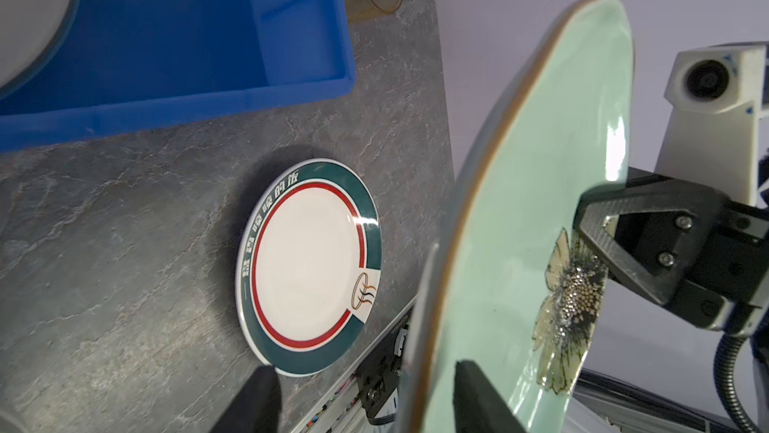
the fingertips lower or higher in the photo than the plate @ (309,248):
Lower.
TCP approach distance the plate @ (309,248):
23.7 cm.
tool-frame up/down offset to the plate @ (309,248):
12.9 cm down.
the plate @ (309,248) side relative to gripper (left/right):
Left.
